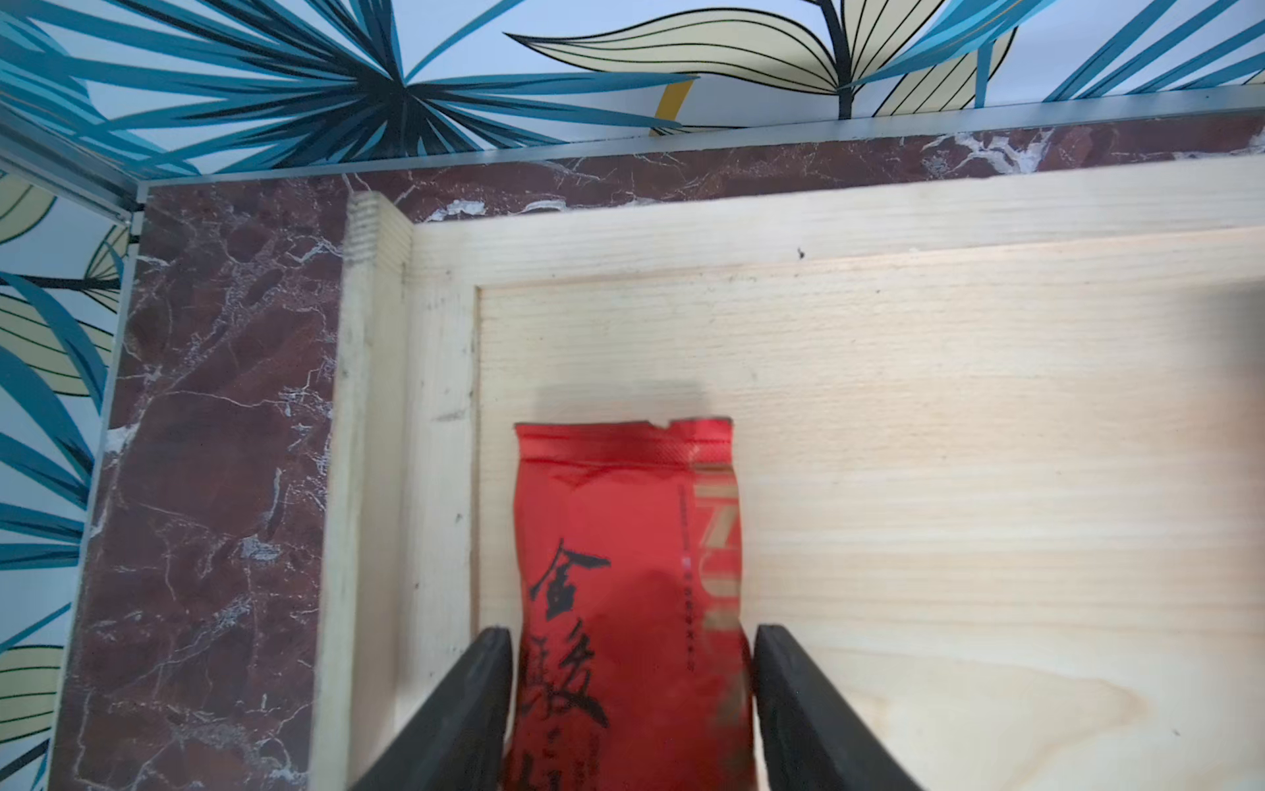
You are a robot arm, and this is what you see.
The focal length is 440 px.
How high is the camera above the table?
13.0 inches.
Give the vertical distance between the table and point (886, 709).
8.3 inches.
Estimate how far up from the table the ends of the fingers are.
9.0 inches.
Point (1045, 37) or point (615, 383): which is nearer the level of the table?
Point (1045, 37).
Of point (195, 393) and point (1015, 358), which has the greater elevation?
Point (1015, 358).
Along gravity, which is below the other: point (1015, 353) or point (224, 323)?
Point (224, 323).
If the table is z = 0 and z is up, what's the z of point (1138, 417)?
8.3 inches.
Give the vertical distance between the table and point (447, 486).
8.5 inches.
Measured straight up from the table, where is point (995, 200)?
8.5 inches.
